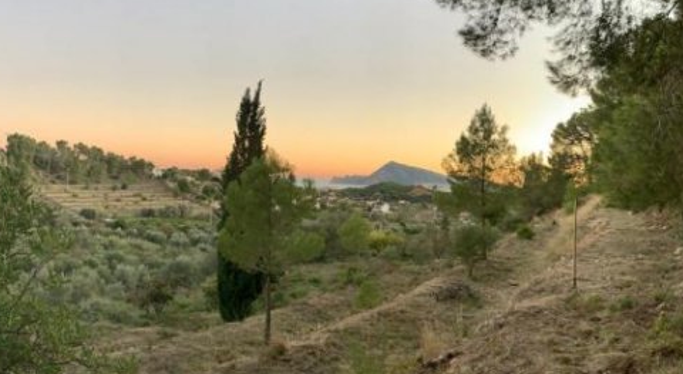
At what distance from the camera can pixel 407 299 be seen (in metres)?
17.4

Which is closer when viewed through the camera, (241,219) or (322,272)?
(241,219)

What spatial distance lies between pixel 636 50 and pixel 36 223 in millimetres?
6426

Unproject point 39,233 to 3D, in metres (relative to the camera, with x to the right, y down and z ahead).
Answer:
(-2.79, 0.44, 5.93)

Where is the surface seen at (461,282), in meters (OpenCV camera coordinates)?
(3.57, 2.84, 18.86)

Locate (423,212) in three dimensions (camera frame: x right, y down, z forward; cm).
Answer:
(868, 276, 6773)

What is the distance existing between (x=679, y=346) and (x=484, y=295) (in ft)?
35.9

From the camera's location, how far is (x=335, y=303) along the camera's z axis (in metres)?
21.2

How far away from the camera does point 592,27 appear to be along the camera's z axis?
7.09m

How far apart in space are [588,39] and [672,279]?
18.7ft

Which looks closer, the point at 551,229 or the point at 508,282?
the point at 508,282

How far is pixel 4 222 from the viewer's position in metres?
5.90

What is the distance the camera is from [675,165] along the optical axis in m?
11.0

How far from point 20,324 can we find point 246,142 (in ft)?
64.0

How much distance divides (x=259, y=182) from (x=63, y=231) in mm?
9130

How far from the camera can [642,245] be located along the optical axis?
1685cm

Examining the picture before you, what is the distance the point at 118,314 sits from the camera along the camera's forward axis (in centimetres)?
2190

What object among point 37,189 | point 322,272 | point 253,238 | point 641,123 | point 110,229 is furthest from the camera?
point 110,229

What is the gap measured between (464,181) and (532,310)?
16446mm

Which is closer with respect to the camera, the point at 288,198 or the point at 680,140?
the point at 680,140

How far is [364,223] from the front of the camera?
28524 mm

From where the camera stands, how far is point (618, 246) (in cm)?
1716

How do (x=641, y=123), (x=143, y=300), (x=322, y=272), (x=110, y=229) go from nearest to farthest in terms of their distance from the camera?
(x=641, y=123) → (x=143, y=300) → (x=322, y=272) → (x=110, y=229)
